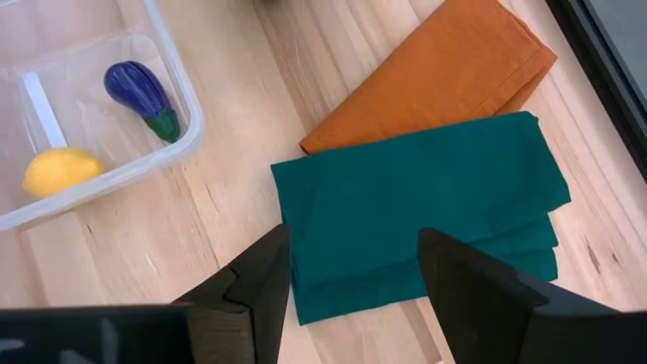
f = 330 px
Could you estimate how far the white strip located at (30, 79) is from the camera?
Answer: 0.282 meters.
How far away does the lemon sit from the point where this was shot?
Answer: 0.234 meters.
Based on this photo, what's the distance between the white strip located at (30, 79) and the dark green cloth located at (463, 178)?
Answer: 0.381 meters.
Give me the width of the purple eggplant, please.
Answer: 0.030 meters.
